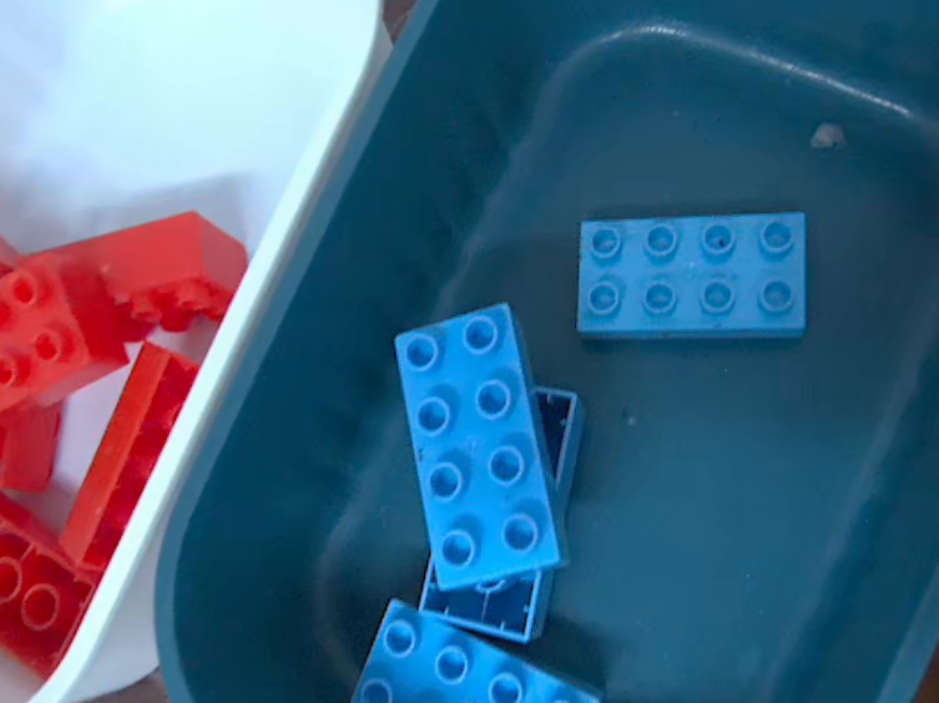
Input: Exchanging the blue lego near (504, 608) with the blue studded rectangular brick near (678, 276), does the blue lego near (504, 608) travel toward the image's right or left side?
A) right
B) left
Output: A
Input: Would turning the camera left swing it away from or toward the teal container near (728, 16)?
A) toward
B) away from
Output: B
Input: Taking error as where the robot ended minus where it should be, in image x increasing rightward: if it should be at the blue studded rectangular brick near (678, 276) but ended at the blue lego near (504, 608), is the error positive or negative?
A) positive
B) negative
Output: B
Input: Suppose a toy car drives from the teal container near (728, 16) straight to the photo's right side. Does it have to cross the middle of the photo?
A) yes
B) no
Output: B
